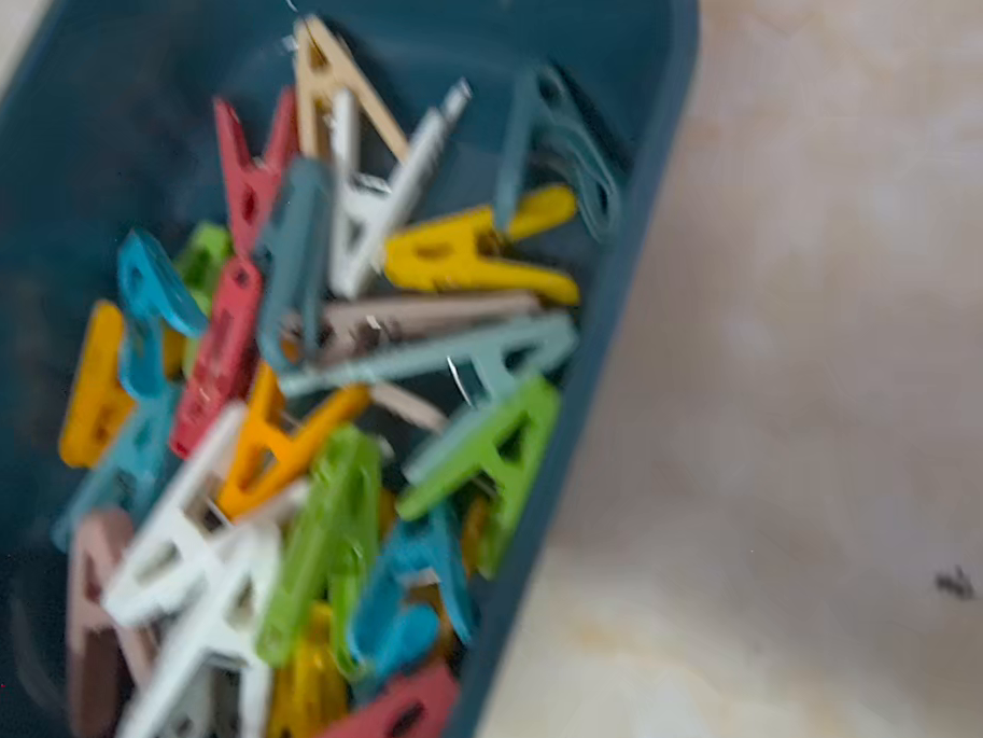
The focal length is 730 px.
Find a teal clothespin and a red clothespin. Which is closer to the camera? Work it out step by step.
Teal clothespin: pixel (547, 128), depth ≈ 21.6 cm
Red clothespin: pixel (389, 734), depth ≈ 16.5 cm
Depths: 16.5 < 21.6
Answer: red clothespin
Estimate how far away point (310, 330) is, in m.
0.199
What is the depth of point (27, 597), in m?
0.215
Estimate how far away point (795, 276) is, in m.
0.199
